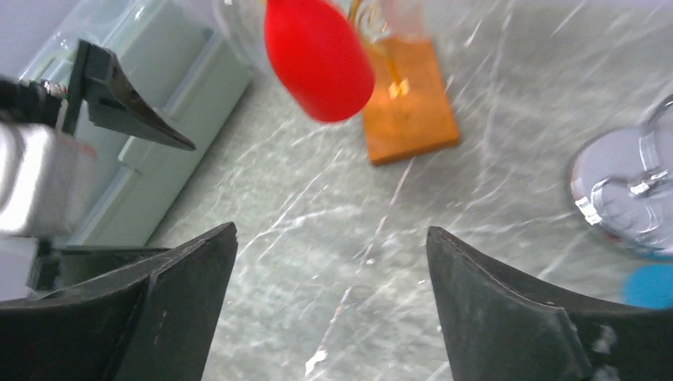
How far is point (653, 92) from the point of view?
1.297 ft

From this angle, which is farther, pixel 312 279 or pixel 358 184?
pixel 358 184

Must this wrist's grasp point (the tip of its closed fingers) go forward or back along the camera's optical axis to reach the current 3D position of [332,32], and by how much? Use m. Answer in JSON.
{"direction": "forward", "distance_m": 0.114}

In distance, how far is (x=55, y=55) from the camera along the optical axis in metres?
0.48

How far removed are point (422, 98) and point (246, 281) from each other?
0.35m

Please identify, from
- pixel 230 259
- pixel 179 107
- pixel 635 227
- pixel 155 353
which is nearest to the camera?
pixel 155 353

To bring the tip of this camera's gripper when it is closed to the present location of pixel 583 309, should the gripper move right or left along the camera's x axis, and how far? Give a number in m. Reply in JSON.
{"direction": "right", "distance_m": 0.047}

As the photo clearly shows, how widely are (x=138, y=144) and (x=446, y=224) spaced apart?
0.43 m

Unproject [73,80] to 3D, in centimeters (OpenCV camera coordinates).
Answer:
(-14.8, -5.9, 18.7)

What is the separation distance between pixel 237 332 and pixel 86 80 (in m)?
0.37

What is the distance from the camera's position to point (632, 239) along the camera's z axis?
0.34 meters

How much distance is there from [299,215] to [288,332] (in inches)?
6.12

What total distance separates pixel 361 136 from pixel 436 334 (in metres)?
0.28

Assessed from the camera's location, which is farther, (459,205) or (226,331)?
(226,331)

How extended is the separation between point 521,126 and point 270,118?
0.39 meters

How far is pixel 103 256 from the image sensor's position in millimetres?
216

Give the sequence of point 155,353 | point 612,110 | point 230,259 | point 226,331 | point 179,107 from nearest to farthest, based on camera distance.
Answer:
1. point 155,353
2. point 230,259
3. point 612,110
4. point 226,331
5. point 179,107

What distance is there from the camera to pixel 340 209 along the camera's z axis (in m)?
0.48

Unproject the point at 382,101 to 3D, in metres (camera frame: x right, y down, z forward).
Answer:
(0.058, -0.126, 0.498)

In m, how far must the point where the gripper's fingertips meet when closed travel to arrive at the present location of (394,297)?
0.29

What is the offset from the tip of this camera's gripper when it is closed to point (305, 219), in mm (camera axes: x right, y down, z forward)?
(-48, 25, 341)

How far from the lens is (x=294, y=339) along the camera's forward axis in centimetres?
42.8

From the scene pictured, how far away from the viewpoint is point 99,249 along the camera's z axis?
0.21m

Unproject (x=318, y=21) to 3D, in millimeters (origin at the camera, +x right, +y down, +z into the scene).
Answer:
(-18, -124, 254)

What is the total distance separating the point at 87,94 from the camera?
20.9cm

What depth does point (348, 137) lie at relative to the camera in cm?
51.9

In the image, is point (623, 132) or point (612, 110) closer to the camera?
point (623, 132)
